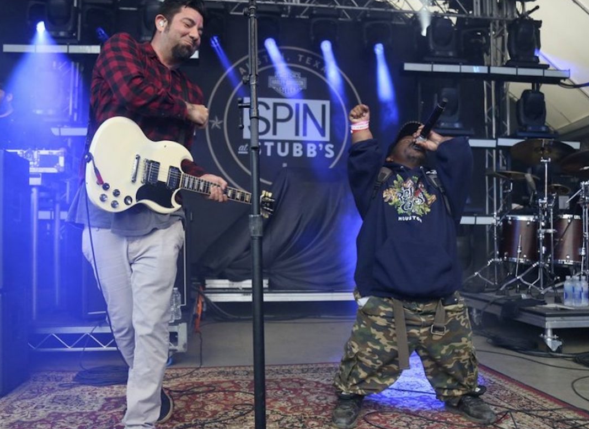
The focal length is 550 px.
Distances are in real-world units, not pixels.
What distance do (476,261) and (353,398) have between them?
509 centimetres

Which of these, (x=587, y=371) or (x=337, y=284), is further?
(x=337, y=284)

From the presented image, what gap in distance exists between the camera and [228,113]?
7.38 meters

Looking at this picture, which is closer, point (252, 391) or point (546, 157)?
point (252, 391)

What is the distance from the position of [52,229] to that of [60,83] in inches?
96.1

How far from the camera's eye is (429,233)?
2.66m

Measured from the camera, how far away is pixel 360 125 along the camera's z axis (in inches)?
106

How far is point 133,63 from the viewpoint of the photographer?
2166 mm

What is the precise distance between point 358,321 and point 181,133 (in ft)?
4.06

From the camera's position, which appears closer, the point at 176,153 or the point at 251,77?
the point at 251,77

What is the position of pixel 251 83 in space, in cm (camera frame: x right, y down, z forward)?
(-14, -44, 183)

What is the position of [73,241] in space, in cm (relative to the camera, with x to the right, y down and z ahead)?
(-180, 21, 447)

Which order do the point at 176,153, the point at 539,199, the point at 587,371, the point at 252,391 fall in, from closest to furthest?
the point at 176,153, the point at 252,391, the point at 587,371, the point at 539,199

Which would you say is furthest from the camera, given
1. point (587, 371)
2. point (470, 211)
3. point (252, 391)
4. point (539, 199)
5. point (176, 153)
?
point (470, 211)

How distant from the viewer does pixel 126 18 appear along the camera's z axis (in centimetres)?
732

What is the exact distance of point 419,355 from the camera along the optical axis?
2709 millimetres

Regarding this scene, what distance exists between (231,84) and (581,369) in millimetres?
5471

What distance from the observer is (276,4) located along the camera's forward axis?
6716 mm

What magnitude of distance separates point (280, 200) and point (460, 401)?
3507 mm

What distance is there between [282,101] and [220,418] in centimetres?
539

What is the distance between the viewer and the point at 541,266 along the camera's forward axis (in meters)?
5.19

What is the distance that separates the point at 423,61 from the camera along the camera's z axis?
6.77 meters

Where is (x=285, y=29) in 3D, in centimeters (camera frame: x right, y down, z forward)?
(-12, -257, 758)
